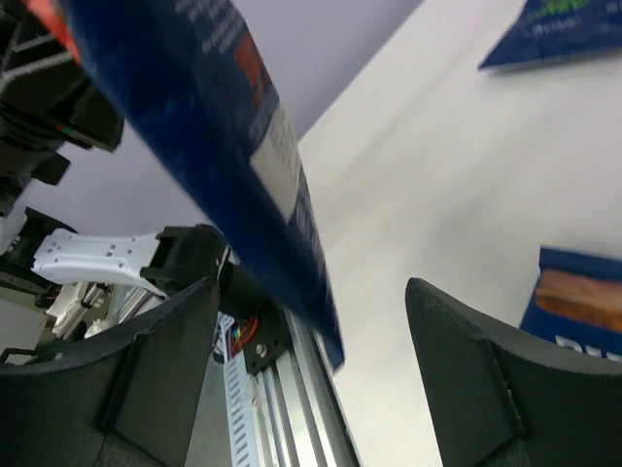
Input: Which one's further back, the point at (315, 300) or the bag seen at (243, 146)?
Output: The point at (315, 300)
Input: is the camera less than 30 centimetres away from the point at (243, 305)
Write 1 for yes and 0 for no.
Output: 0
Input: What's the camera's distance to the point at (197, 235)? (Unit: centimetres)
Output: About 42.4 centimetres
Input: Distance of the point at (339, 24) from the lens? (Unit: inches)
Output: About 24.7 inches
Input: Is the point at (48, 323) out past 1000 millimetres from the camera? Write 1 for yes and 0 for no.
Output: 1
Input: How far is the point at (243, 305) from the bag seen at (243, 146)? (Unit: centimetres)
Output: About 38.3 centimetres
